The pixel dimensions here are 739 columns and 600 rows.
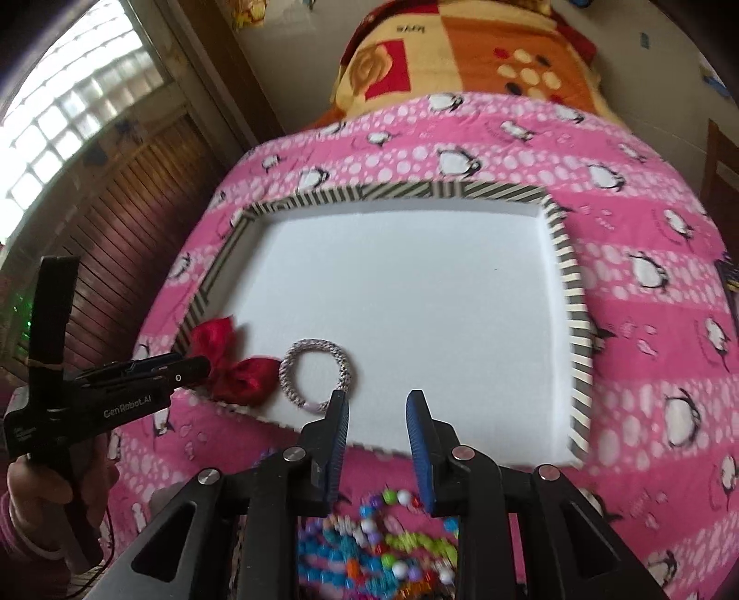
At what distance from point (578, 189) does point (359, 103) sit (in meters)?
0.39

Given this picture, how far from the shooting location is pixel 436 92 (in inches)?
12.78

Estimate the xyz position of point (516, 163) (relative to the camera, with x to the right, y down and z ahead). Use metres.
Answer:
(0.169, -0.193, 0.263)

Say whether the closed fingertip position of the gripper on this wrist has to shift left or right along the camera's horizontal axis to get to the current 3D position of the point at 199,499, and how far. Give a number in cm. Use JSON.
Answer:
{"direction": "left", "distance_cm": 4.6}

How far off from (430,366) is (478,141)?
0.29 m

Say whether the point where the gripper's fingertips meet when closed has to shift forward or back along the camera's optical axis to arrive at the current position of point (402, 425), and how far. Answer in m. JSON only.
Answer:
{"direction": "forward", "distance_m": 0.049}

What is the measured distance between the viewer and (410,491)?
0.16 metres

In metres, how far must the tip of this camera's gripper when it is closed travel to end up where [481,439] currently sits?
0.08

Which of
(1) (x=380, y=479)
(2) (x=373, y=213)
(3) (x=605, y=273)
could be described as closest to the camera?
(1) (x=380, y=479)

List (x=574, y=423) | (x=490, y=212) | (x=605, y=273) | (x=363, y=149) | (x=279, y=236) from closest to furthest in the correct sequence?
(x=574, y=423) < (x=605, y=273) < (x=490, y=212) < (x=279, y=236) < (x=363, y=149)

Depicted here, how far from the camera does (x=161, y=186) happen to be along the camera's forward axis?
0.41 meters

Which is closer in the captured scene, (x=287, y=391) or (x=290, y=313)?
(x=287, y=391)

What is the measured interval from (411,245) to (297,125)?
69.9cm

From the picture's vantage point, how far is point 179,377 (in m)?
0.17

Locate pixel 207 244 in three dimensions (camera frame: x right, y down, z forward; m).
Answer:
(-0.232, -0.117, 0.342)

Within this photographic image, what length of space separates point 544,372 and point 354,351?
13.9cm

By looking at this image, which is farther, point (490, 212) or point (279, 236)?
point (279, 236)

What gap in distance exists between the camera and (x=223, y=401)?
199 millimetres

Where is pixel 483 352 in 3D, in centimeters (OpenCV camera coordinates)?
(7.7, 1.8, 18.7)

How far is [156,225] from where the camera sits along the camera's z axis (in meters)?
0.42

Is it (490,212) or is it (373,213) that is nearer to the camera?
(490,212)

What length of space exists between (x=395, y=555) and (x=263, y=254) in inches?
12.17

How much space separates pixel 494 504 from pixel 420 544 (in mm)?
115

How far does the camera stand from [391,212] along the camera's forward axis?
0.904 feet

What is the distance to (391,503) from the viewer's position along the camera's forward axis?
152 mm

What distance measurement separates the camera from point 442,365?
190mm

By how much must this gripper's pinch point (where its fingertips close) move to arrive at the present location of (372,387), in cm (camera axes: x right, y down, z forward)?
(0.0, 0.5, 6.7)
